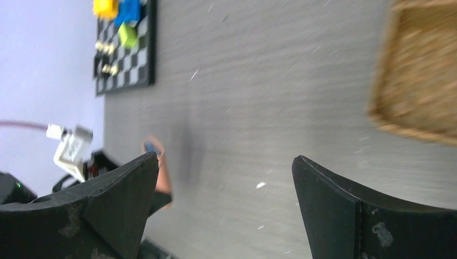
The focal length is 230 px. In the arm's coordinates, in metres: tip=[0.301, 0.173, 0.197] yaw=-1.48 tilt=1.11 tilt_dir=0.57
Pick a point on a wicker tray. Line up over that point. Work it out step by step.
Wicker tray: at (413, 103)
Going straight down, the gripper lands at: (329, 148)
Error right in the image ≈ 0.082 m
Error up in the image ≈ 0.046 m
Image right, in the arm's axes = (cos(yaw), sin(yaw)) = (cos(-1.48), sin(-1.48)) = (0.091, -0.996)
Image up, in the arm's axes = (-sin(yaw), cos(yaw)) = (0.996, 0.091)
Move = error right * image right + error up * image up = 0.082 * (0.091, -0.996) + 0.046 * (0.996, 0.091) = (0.053, -0.077) m
New position = tip + move = (0.301, 0.173) + (0.053, -0.077) = (0.354, 0.096) m
Distance to move = sqrt(0.053^2 + (-0.077)^2) = 0.093 m
Lined up already (within 0.02 m)? 0.093 >= 0.02, so no
